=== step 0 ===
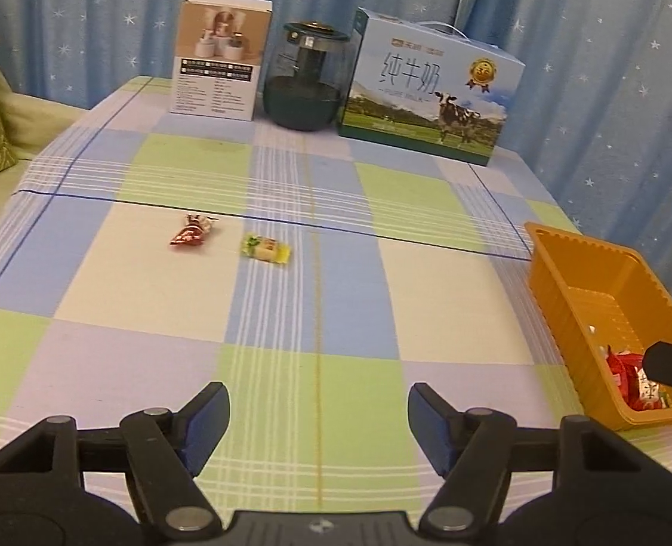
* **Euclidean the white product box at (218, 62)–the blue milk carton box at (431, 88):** 0.33 meters
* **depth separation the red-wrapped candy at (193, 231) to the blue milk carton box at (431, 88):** 0.25 meters
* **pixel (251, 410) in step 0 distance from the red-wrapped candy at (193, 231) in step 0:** 0.19 meters
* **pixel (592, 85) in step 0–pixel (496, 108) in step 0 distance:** 0.32 meters
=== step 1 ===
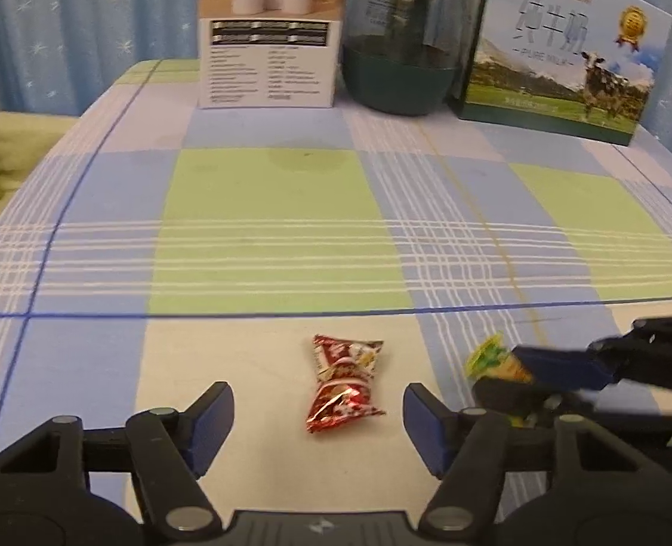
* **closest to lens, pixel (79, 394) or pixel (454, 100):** pixel (79, 394)
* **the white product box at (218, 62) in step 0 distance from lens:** 0.60 meters
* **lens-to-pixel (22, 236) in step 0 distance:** 0.37 meters
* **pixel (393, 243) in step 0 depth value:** 0.50 meters
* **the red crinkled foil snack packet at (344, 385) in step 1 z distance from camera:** 0.20 meters
